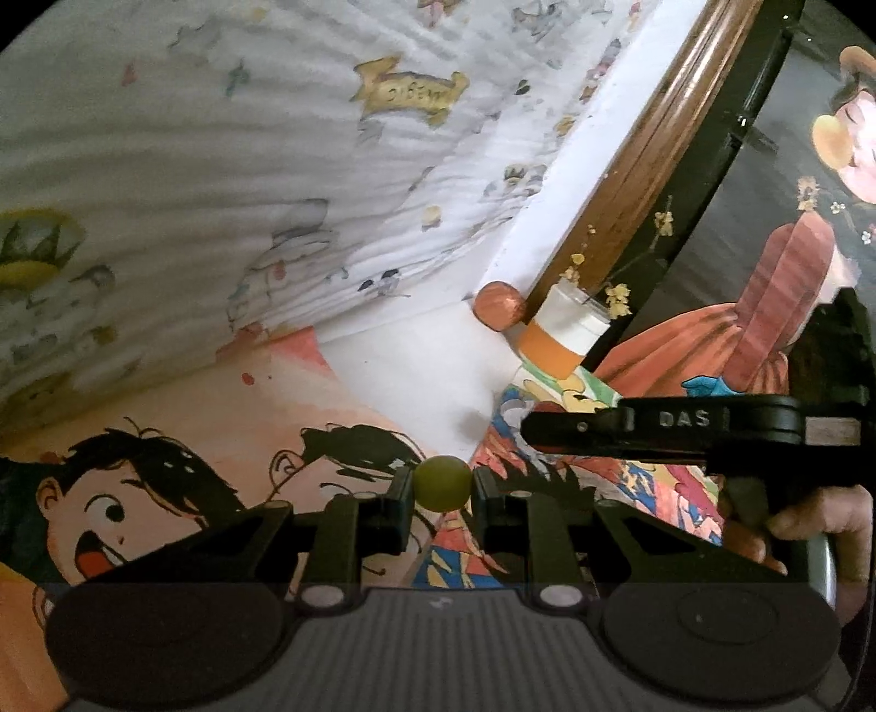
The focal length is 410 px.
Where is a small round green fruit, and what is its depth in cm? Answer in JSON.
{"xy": [441, 483], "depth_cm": 14.8}
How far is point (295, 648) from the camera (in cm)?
4.5
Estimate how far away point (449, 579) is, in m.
0.163
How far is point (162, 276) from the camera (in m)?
0.094
